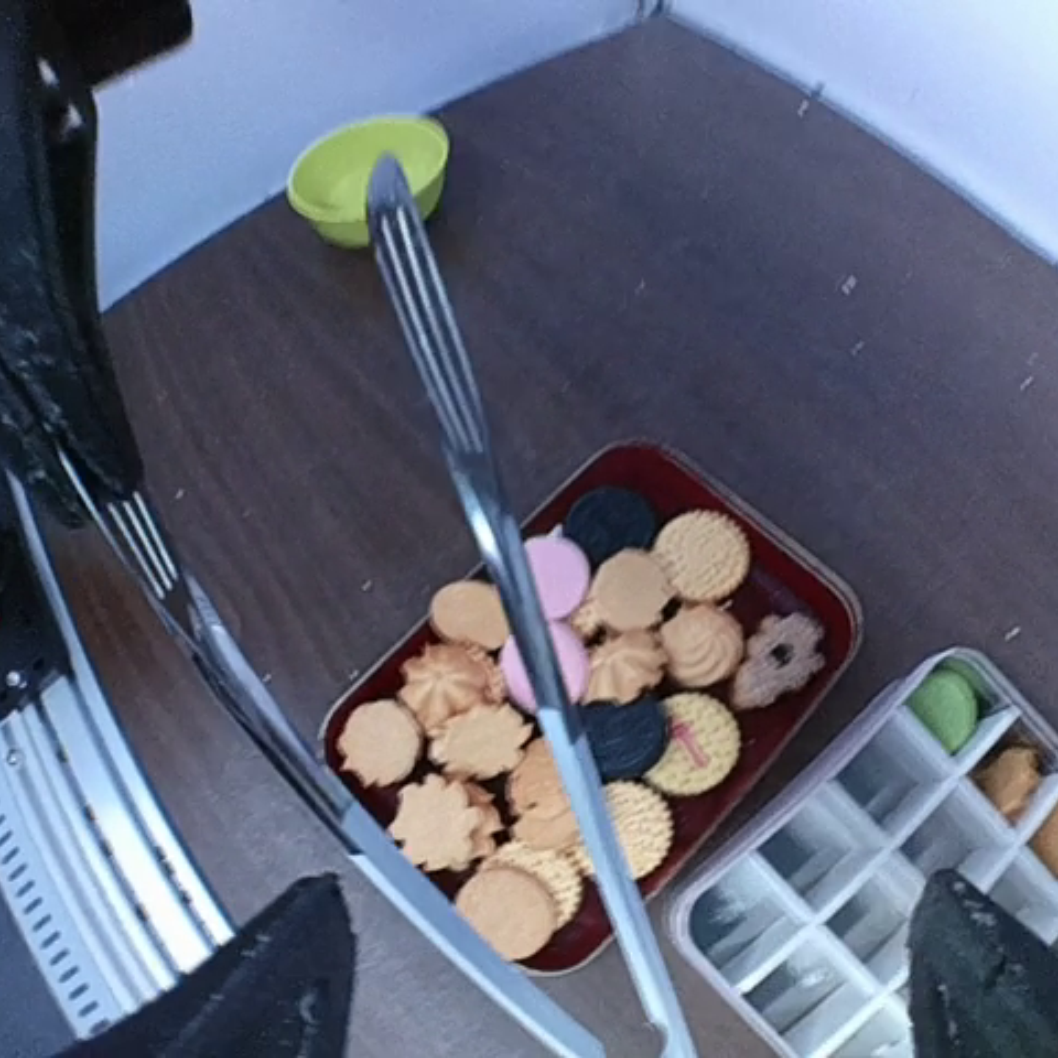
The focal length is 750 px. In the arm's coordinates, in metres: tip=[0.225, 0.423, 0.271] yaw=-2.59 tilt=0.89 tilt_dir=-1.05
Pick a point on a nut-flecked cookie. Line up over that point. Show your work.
Nut-flecked cookie: pixel (378, 743)
Where the gripper would land: (613, 891)
Offset right in the picture ~ -0.110 m
Offset up in the picture ~ 0.065 m
Picture right, in the arm's axes = (cos(yaw), sin(yaw)) = (cos(-2.59), sin(-2.59)) = (-0.852, -0.524)
Picture up, in the arm's axes = (-sin(yaw), cos(yaw)) = (0.524, -0.852)
Move = offset right * picture right + offset up * picture up = -0.110 * (-0.852, -0.524) + 0.065 * (0.524, -0.852) = (0.128, 0.002) m
Target = tip + move = (0.225, 0.423) + (0.128, 0.002) = (0.353, 0.425) m
Length of the move = sqrt(0.128**2 + 0.002**2) = 0.128 m
Lined up already (within 0.02 m)? 0.128 >= 0.02, so no
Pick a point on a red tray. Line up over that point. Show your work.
Red tray: pixel (790, 583)
Where the gripper would land: (613, 891)
Offset right in the picture ~ 0.092 m
Offset up in the picture ~ 0.149 m
Picture right, in the arm's axes = (cos(yaw), sin(yaw)) = (cos(-2.59), sin(-2.59)) = (-0.852, -0.524)
Picture up, in the arm's axes = (-sin(yaw), cos(yaw)) = (0.524, -0.852)
Move = offset right * picture right + offset up * picture up = 0.092 * (-0.852, -0.524) + 0.149 * (0.524, -0.852) = (0.000, -0.175) m
Target = tip + move = (0.225, 0.423) + (0.000, -0.175) = (0.225, 0.248) m
Length of the move = sqrt(0.000**2 + (-0.175)**2) = 0.175 m
Lined up already (within 0.02 m)? 0.175 >= 0.02, so no
